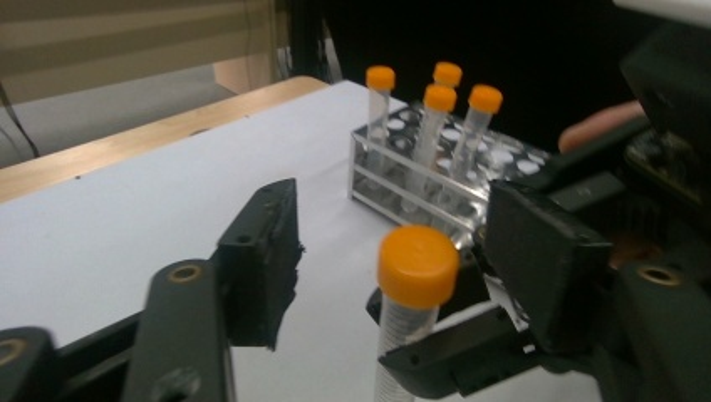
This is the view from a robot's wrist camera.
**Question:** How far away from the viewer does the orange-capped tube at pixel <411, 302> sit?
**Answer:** 0.092 m

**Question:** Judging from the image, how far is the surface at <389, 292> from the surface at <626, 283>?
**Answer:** 0.050 m

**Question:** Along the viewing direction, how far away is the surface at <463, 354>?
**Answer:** 0.099 m

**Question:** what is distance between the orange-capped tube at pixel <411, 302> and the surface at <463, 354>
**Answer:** 0.024 m

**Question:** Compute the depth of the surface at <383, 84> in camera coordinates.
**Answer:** 0.278 m

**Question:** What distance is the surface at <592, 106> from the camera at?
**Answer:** 0.875 m

